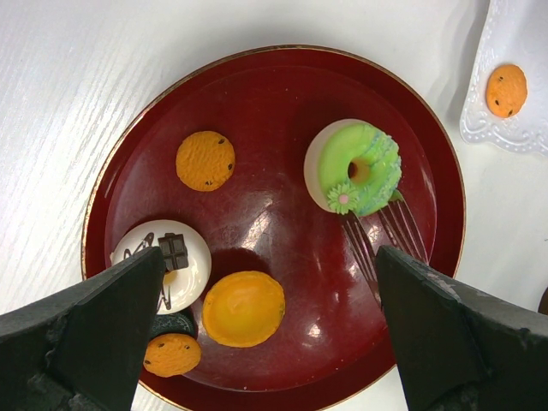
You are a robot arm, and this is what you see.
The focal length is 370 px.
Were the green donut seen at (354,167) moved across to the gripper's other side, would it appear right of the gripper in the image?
no
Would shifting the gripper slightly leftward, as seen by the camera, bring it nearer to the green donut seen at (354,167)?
no
